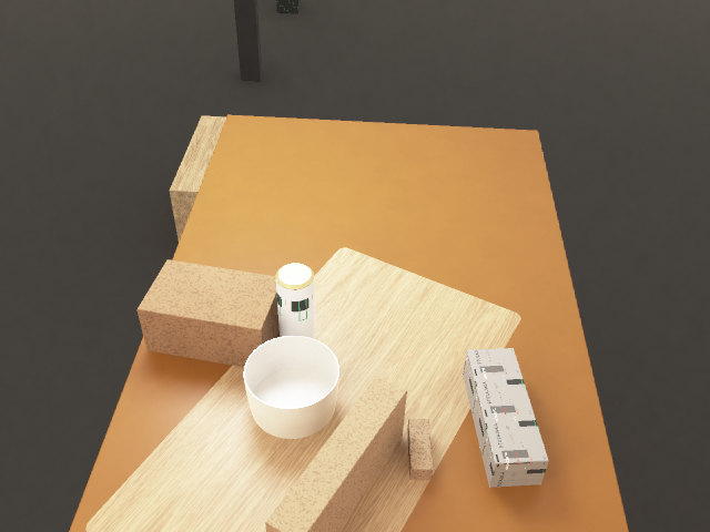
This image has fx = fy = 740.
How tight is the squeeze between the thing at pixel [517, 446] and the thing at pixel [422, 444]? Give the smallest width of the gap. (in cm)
6.4

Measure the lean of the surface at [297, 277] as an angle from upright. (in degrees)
90

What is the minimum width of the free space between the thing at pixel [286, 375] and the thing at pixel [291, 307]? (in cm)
2.9

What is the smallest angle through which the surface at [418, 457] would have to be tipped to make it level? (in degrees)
0

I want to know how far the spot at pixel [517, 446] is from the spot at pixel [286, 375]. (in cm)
33.2

